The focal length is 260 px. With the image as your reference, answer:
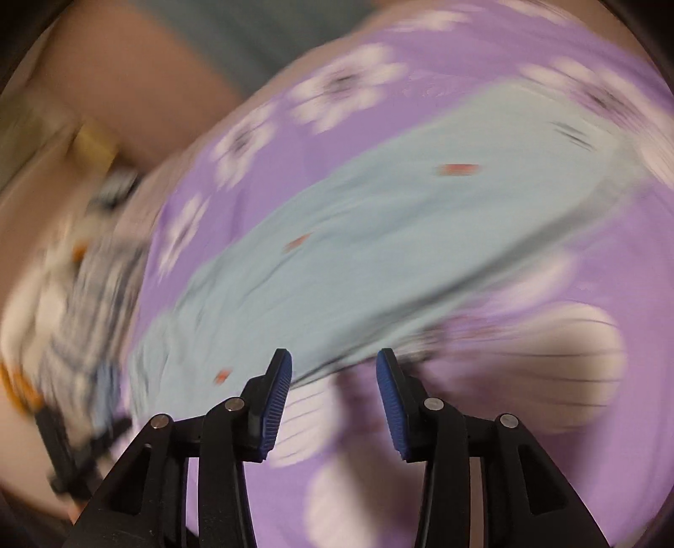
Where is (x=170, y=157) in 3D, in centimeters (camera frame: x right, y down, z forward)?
(-104.3, -83.6, 123.5)

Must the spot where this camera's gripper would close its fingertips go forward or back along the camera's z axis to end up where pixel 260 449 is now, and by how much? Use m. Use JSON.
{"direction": "back", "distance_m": 0.065}

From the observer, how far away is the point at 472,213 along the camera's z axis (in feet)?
0.46

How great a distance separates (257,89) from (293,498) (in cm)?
150.7

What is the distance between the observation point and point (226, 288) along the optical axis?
11.24 inches

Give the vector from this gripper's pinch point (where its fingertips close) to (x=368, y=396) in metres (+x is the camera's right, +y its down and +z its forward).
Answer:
(0.016, 0.020, 0.001)

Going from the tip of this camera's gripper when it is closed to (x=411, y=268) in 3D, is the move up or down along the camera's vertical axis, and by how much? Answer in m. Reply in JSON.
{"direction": "up", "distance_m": 0.049}

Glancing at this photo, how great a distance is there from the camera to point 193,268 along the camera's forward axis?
1.384ft

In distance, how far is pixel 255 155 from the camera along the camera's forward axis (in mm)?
488

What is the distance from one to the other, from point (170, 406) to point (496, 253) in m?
0.36

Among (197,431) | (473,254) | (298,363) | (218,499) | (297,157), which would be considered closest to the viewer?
(218,499)

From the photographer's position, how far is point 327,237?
0.708 feet

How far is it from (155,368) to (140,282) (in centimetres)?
63.5

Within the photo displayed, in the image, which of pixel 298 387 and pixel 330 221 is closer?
pixel 298 387

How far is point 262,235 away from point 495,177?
0.24 meters

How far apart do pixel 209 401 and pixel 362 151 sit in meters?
0.30

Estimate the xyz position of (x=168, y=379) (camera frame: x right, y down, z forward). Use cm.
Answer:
(-23.4, 12.4, 29.1)

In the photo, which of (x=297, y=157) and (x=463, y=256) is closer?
(x=463, y=256)

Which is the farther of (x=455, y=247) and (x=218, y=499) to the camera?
(x=455, y=247)

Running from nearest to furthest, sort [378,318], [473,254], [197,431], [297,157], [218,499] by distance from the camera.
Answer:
[218,499] → [197,431] → [473,254] → [378,318] → [297,157]

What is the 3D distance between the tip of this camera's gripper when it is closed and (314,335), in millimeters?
46

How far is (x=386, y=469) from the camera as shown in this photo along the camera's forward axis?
10.4 cm

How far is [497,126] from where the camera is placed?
153 millimetres

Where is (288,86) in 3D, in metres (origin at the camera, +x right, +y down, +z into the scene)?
(-0.113, -0.481, 0.468)

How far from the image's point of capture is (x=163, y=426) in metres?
0.06

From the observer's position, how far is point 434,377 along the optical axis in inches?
4.53

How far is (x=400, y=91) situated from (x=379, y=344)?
35.9 centimetres
